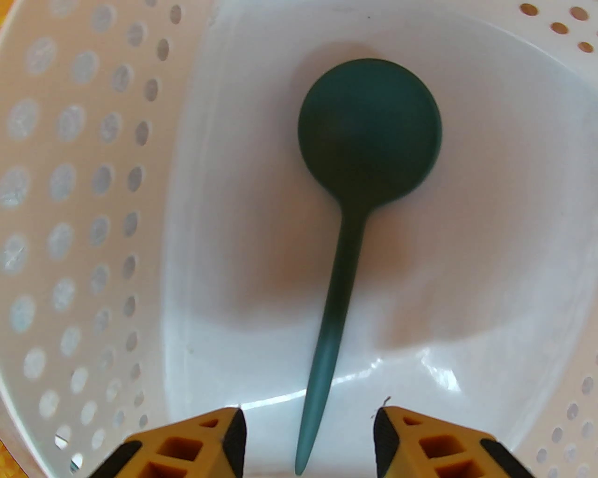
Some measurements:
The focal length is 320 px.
**Which sits closer to the camera, point <512, 131> or point <393, 379>, in this frame?**
point <512, 131>

**Point <103, 189> and point <252, 150>: which is further from the camera?**
point <252, 150>

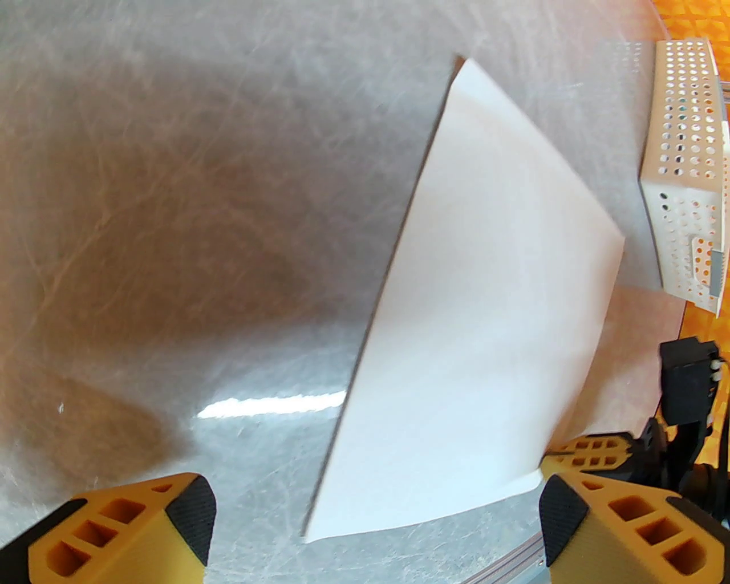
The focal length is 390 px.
**Which sits closer to the camera, point <144, 175> or point <323, 547>, in this frame?**
point <144, 175>

**Point <317, 378> and point <93, 190>: which is further from the camera?**
point <317, 378>

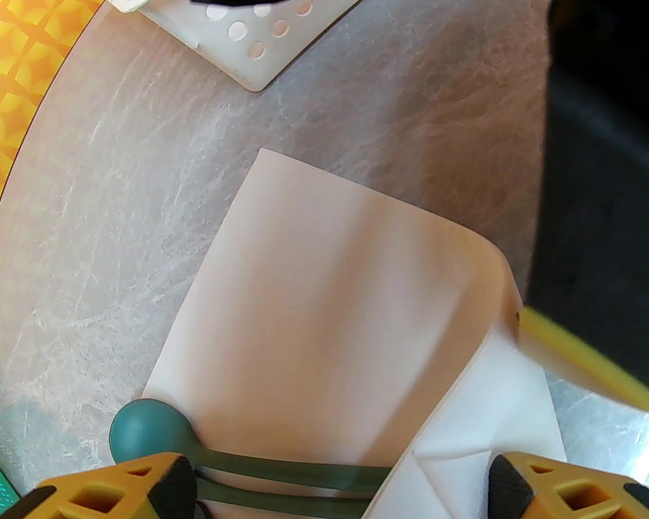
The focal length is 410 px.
**Which sits closer to the camera, point <213, 142> or point <432, 333>, in this frame?**
point <432, 333>

**Point <166, 361> and point <527, 387>: which is further from the camera?**
point <166, 361>

